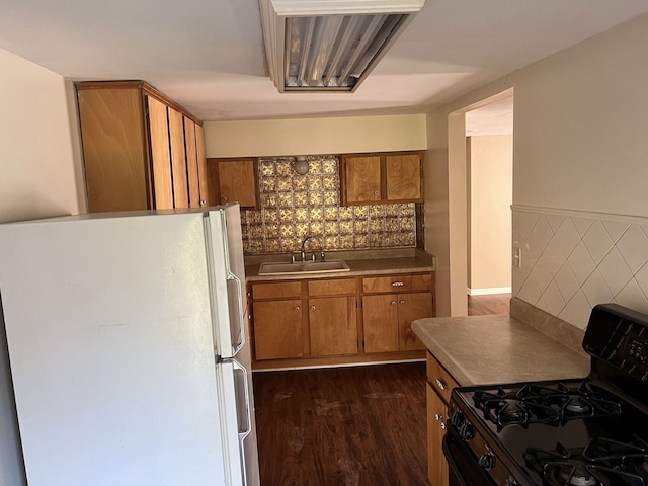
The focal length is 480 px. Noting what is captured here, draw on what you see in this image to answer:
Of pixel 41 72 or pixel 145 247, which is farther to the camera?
pixel 41 72

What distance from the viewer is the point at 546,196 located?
87.2 inches

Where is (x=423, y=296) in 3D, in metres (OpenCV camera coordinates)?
(0.85, 0.46, 4.08)

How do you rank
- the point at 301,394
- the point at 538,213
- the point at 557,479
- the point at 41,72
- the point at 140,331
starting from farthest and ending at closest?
the point at 301,394, the point at 538,213, the point at 41,72, the point at 140,331, the point at 557,479

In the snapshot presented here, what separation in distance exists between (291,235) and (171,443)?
322 centimetres

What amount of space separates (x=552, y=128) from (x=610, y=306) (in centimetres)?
88

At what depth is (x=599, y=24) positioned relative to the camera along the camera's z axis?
1.68 meters

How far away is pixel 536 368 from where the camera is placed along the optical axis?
182 centimetres

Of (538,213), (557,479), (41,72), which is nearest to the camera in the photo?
(557,479)

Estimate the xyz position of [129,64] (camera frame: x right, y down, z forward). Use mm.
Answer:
(-816, -748, 1991)

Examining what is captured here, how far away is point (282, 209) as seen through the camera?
14.8ft

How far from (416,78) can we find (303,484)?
7.43 ft

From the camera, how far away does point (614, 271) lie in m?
1.75

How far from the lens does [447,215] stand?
3721 mm

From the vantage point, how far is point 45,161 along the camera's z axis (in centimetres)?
190

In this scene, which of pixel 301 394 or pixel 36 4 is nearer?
pixel 36 4

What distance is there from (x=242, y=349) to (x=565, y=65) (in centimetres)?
178

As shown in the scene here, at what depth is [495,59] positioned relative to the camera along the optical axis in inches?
85.0

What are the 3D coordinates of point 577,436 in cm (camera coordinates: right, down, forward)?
(73, 56, 136)

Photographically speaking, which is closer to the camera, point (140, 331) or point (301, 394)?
point (140, 331)

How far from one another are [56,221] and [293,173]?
3.20 m

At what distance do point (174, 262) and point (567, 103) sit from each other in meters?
1.71

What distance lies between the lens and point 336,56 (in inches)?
64.8
